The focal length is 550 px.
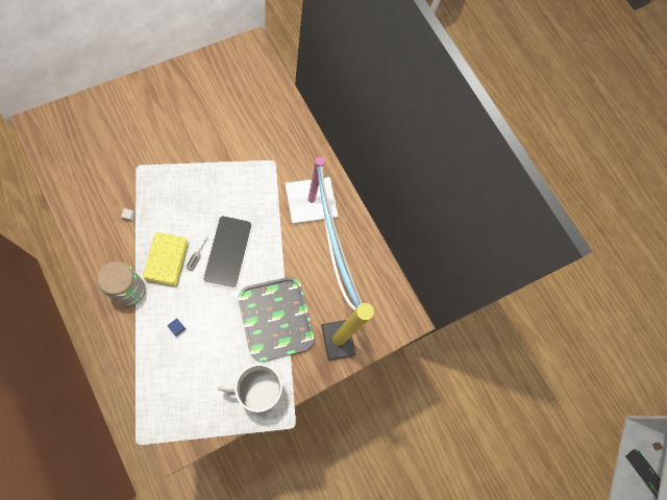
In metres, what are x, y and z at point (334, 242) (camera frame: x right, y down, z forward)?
(0.001, -0.015, 1.042)

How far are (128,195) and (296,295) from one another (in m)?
0.438

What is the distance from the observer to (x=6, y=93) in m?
1.172

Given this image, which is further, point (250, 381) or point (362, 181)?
point (362, 181)

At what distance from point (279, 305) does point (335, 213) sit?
0.812 feet

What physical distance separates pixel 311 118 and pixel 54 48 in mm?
568

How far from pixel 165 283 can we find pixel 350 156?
2.272ft

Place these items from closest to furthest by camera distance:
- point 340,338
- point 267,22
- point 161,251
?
point 340,338 < point 161,251 < point 267,22

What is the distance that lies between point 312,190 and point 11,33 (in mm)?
652

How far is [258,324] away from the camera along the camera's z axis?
1.164 metres

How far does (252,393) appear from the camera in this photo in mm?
1120

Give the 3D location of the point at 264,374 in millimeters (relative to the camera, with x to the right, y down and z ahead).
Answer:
(-144, 259, 1134)

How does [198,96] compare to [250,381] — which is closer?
[250,381]

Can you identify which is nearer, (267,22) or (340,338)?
(340,338)

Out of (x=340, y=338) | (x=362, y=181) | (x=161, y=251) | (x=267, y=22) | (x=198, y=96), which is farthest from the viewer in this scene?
(x=267, y=22)

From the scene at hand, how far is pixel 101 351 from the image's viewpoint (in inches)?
75.14

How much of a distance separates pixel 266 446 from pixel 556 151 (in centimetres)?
170.7

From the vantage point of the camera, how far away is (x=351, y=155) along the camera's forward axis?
5.203 feet

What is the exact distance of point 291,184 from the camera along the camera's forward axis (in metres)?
1.256

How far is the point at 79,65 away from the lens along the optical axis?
3.946 feet

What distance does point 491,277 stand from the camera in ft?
3.783

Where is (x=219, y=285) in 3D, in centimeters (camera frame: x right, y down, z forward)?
(-24.6, 7.7, 117.4)

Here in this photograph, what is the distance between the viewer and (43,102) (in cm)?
125.1
